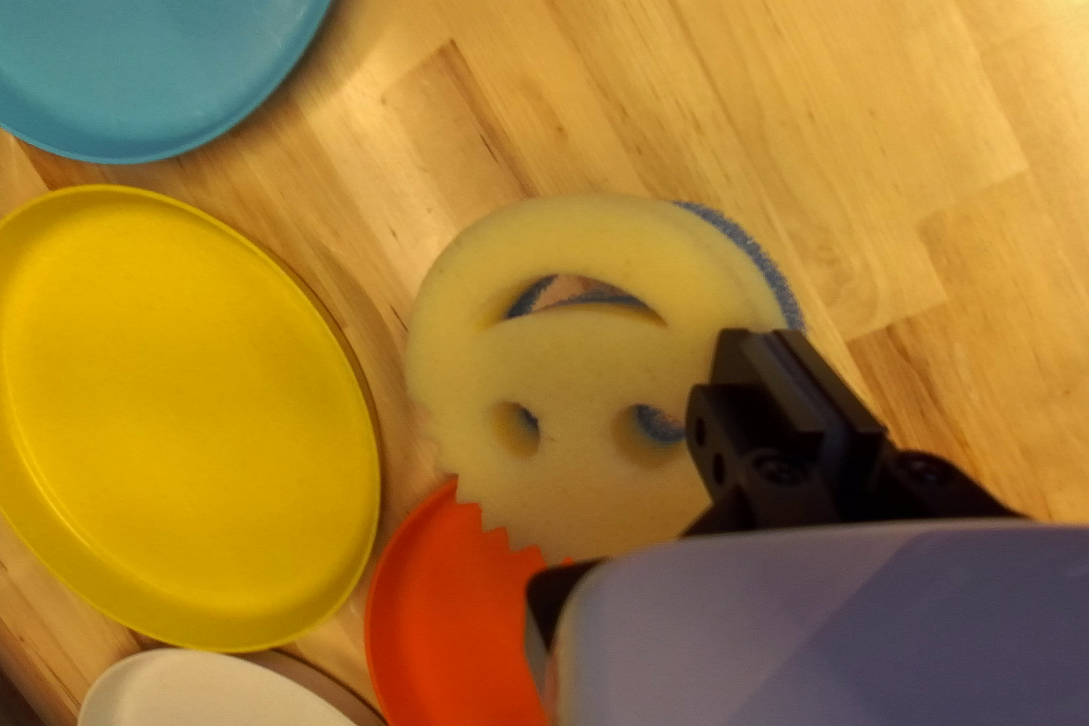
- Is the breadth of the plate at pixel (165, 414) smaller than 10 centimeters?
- No
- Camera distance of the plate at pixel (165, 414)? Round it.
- 15 inches
